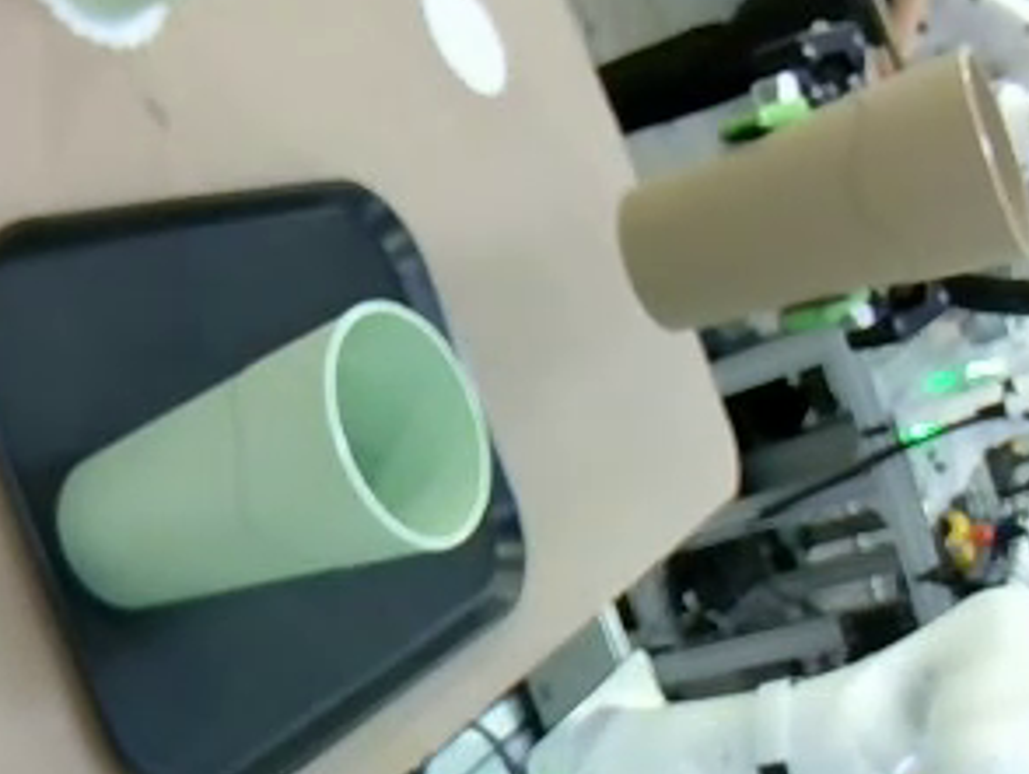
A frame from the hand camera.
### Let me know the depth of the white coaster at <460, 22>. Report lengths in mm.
887 mm.

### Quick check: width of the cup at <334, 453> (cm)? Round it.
7 cm.

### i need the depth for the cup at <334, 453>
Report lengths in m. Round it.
0.39 m.

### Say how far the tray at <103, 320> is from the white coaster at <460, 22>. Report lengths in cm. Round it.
47 cm.

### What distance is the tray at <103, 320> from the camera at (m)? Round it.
0.55 m.

